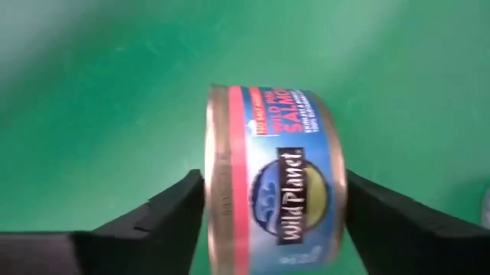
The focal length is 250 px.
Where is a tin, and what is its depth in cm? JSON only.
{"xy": [274, 173], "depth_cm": 8.0}
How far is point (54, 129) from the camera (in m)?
0.170
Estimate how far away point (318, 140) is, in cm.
8.6
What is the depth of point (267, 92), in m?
0.099
